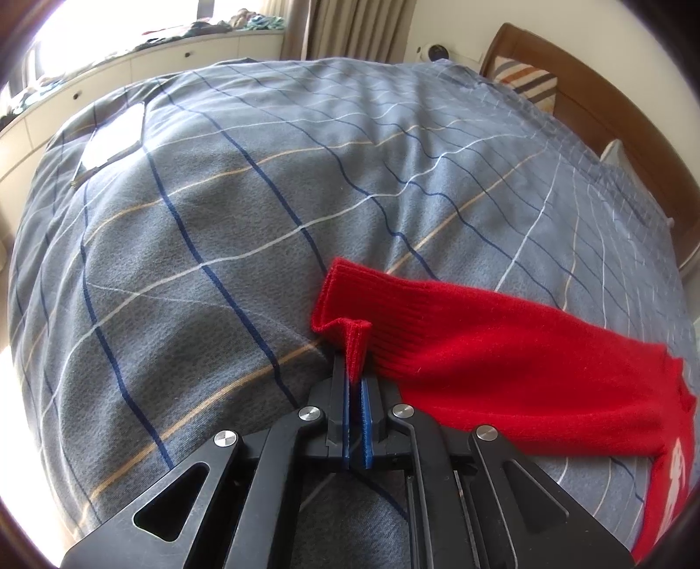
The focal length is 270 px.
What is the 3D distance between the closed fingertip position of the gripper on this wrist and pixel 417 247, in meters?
0.067

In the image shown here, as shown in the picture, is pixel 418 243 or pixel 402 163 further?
pixel 402 163

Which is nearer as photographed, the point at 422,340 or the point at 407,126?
the point at 422,340

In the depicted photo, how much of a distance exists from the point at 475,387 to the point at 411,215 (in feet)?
0.320

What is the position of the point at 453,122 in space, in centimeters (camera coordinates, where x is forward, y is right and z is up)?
(27.3, 13.5, 21.1)

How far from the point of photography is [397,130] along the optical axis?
21.0 cm

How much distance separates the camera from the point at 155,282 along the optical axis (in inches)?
3.30

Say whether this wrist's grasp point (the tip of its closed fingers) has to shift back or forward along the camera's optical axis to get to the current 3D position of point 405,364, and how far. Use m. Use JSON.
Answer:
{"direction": "back", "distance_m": 0.028}

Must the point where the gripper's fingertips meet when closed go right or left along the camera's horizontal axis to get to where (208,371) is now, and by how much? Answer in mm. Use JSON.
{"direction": "left", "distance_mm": 43}

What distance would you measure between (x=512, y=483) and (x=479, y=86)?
3.281 ft

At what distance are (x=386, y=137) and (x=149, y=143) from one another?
0.188 m

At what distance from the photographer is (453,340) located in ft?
0.349

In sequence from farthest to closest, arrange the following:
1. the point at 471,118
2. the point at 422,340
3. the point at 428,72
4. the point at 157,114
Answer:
the point at 428,72
the point at 471,118
the point at 157,114
the point at 422,340

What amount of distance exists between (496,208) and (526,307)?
98 mm

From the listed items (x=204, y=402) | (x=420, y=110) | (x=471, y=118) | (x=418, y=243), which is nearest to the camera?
(x=204, y=402)

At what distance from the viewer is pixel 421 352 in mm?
105

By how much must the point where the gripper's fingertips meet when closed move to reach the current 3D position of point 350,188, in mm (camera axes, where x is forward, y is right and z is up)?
(15, 2, 93)

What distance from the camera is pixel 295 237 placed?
112 millimetres

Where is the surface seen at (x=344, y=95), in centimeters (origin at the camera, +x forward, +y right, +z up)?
(25.2, -0.2, 22.4)

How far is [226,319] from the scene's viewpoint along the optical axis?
0.084m

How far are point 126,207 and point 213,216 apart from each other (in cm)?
5.2

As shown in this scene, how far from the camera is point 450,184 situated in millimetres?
171

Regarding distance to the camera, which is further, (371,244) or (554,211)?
(554,211)

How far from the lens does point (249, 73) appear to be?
25.5 centimetres

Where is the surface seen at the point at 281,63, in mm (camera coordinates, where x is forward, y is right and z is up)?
(303, -101, 356)

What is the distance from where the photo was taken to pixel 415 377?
0.328ft

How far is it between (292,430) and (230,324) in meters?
0.039
